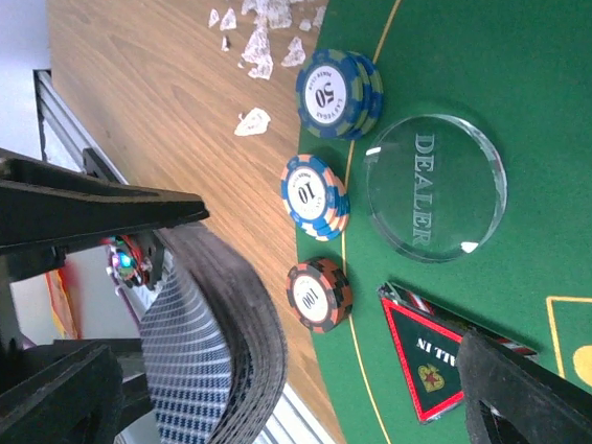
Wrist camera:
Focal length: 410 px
Is the point at <295, 294> more remote from the camera than the point at <387, 243>? Reply YES or NO.
YES.
I want to know how far the point at <373, 388> is from the camera. Use centimeters. A rough figure will do. Leave out the unit.
22
What's the camera depth reading for the point at <530, 199>? Use centimeters. A rough figure will do. Leave out the unit.
14
What's the 3D distance the point at <574, 272> to the point at <373, 388>? Use centimeters. A rough figure will do. Leave out the unit.
12
Guess how far the point at <574, 272> is from the lens. Use centimeters. A rough figure will do. Leave out the unit.
14
